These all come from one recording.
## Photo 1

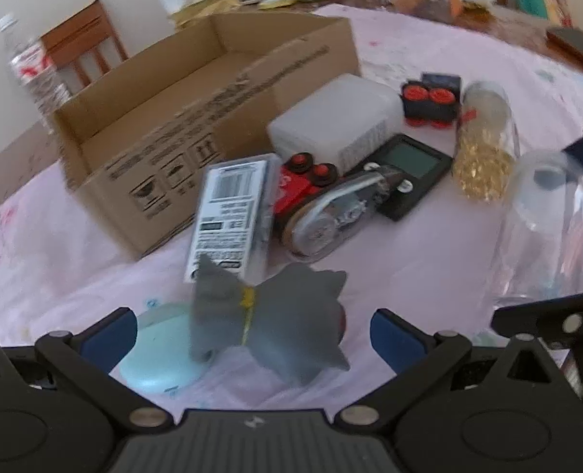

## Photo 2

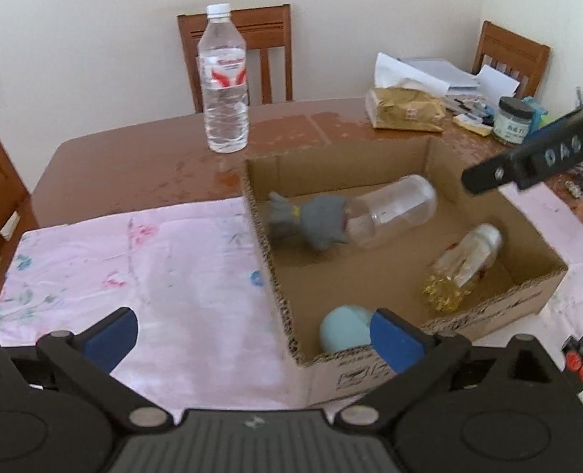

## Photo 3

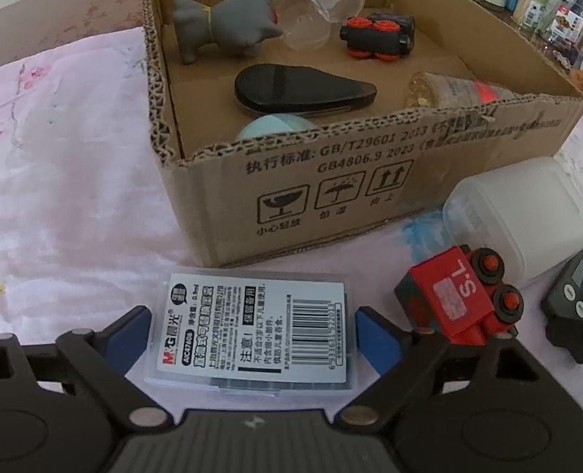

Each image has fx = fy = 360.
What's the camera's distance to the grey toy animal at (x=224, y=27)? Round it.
About 20cm.

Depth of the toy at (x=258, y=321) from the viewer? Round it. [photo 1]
I'd say 15cm.

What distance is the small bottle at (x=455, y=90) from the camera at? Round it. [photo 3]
Looks like 17cm.

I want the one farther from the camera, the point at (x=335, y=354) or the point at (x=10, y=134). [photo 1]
Looks like the point at (x=10, y=134).

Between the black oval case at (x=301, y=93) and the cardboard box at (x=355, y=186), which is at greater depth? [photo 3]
The black oval case is more distant.

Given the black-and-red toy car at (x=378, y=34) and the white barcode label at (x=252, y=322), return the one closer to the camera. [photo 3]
The white barcode label is closer to the camera.

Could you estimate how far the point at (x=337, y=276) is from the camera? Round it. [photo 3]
Maybe 17cm.

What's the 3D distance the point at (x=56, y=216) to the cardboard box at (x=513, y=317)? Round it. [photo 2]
Best guess: 54cm.

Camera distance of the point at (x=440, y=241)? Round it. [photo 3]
Its depth is about 19cm.

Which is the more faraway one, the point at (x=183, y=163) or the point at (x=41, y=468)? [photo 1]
The point at (x=183, y=163), by depth.

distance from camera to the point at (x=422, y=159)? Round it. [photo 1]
I'd say 23cm.

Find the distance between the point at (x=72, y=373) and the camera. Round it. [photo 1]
The camera is 7cm from the point at (x=72, y=373).

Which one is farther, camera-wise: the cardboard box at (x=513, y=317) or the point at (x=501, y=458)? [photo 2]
The cardboard box at (x=513, y=317) is the farther one.

